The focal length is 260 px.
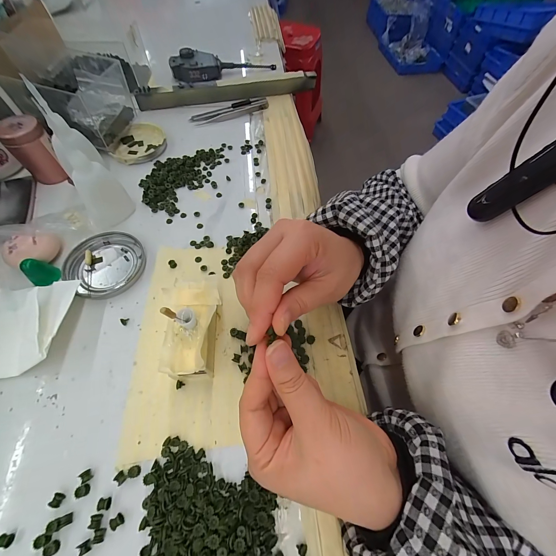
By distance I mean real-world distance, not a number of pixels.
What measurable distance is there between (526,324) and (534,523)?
11.0 cm

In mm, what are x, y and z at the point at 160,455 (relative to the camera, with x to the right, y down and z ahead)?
(-90, 136, 200)

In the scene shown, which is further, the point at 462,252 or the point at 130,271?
the point at 130,271

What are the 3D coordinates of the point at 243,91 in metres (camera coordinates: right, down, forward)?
(-0.058, -0.310, 0.434)

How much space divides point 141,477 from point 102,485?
0.027 meters

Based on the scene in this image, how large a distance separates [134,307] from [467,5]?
285.4 cm

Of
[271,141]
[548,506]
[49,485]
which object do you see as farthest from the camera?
[271,141]

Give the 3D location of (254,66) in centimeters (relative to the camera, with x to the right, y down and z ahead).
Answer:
(-4.5, -39.7, 49.0)

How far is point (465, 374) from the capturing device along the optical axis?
0.590 feet

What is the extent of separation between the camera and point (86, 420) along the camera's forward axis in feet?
0.693

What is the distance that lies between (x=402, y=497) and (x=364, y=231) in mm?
173

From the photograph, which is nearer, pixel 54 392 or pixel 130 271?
pixel 54 392

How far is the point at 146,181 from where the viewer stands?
0.336 metres

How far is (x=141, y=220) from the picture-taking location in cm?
31.1

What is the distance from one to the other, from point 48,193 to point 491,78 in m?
2.474

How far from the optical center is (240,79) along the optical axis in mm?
504

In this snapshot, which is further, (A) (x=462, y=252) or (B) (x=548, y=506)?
(A) (x=462, y=252)

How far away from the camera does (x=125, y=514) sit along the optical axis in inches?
7.19

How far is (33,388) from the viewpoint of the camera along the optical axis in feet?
0.726

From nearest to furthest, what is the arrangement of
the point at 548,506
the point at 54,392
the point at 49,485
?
the point at 548,506
the point at 49,485
the point at 54,392

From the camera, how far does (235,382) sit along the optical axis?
0.742 ft

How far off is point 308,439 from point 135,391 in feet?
0.527

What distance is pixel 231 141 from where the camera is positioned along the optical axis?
44.1cm
